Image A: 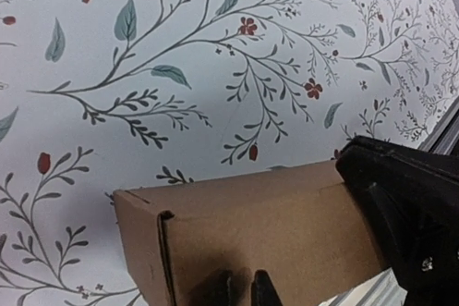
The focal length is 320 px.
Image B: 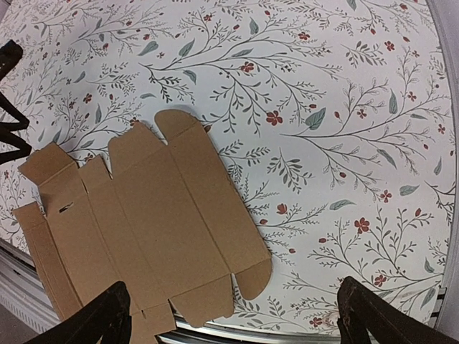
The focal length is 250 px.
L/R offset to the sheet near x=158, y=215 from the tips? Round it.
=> 3 inches to the left
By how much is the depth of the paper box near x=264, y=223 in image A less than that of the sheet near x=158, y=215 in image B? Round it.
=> 7 inches
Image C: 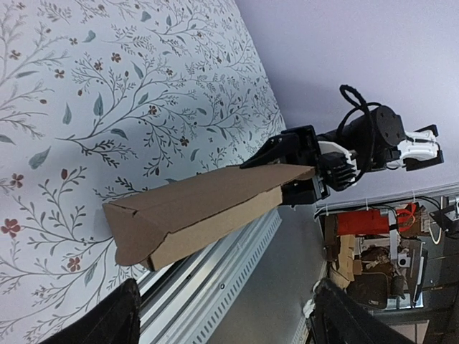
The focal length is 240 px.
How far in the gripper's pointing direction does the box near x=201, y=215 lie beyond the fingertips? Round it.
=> 3 inches
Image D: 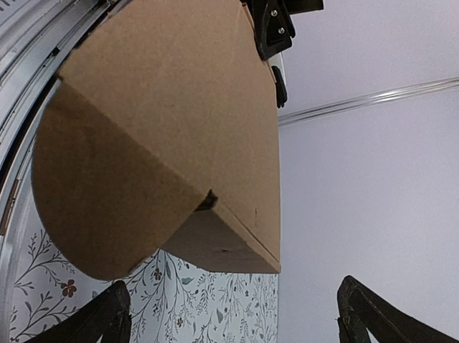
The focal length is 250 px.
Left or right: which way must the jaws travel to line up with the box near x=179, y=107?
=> Left
